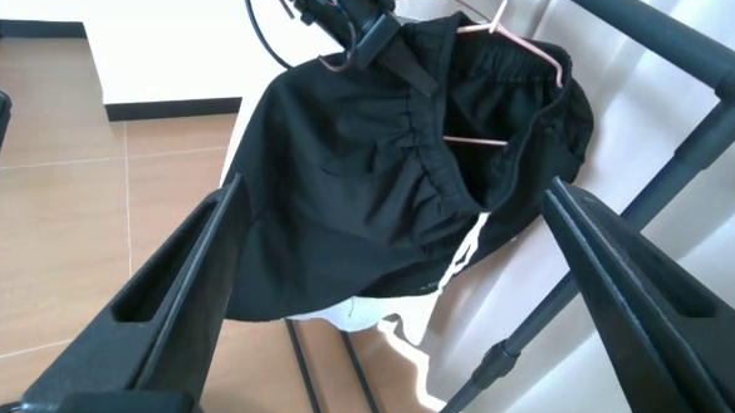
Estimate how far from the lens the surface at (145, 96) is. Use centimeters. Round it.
195 cm

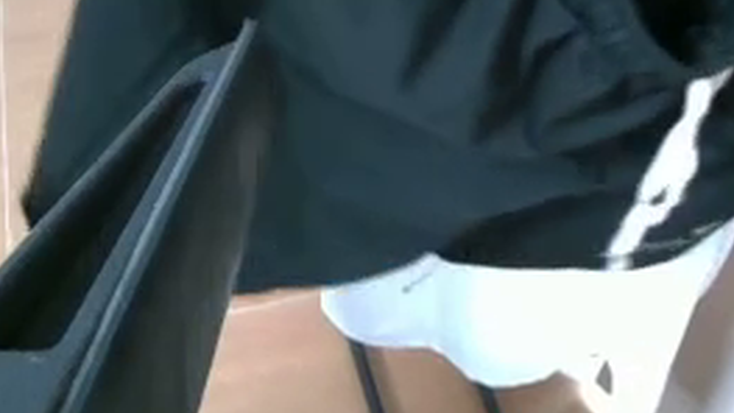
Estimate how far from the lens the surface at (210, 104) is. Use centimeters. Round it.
13 cm

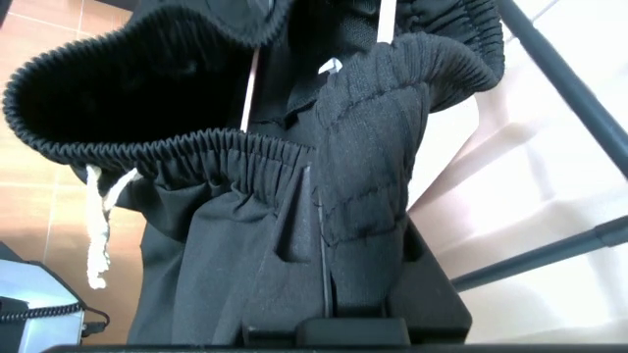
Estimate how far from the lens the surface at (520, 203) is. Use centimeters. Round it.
63 cm

